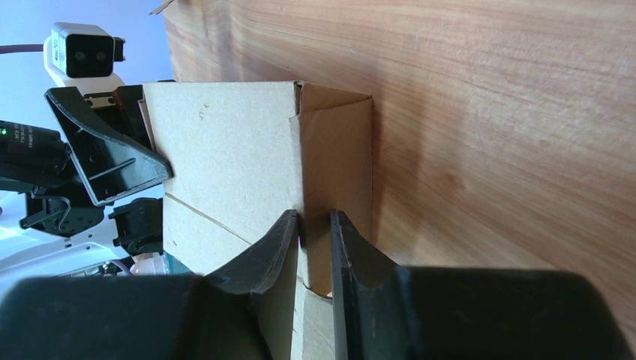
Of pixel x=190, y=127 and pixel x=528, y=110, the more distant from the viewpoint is pixel x=190, y=127.
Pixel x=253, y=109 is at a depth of 15.3 centimetres.
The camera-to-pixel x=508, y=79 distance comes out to 9.9 centimetres.
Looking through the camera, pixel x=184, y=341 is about 3.1 centimetres away.
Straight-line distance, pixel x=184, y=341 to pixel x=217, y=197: 17.5 centimetres.
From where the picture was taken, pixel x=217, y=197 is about 20.0 centimetres away.
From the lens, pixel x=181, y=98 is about 21.0 centimetres away.
